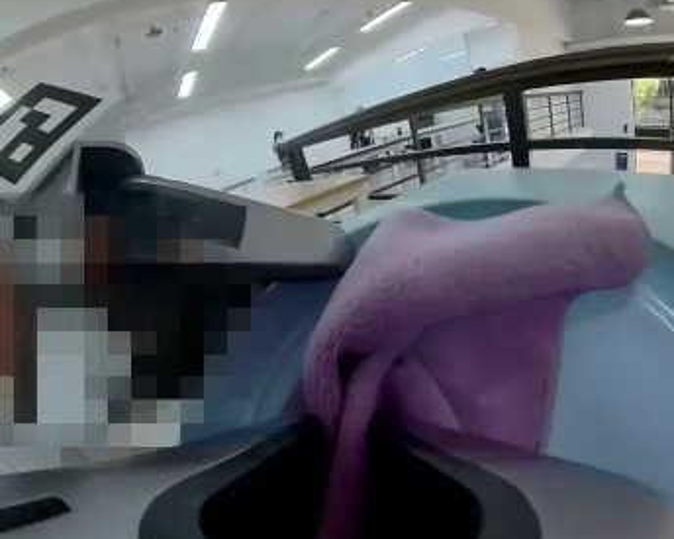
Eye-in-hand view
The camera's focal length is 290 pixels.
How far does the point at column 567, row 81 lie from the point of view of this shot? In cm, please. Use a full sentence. Seen from the camera, the point at column 567, row 81 lies at a depth of 55.8 cm.
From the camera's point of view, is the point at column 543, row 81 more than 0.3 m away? Yes
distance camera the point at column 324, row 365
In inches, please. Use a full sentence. In this image, the depth of the point at column 324, row 365 is roughly 3.9 in.
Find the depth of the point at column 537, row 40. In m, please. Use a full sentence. Relative to the camera, the point at column 537, row 40 sits at a depth of 3.687 m.
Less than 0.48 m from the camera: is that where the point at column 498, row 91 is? No
